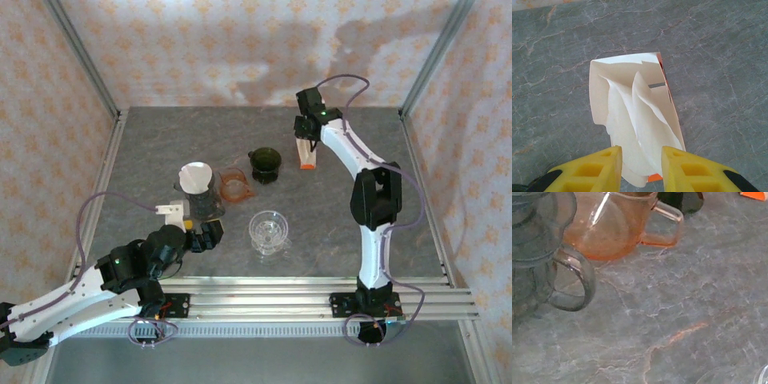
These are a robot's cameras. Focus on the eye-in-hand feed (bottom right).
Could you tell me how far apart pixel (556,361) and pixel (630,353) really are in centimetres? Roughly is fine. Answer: 7
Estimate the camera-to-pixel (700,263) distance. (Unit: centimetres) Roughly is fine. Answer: 39
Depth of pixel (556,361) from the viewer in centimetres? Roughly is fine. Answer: 28
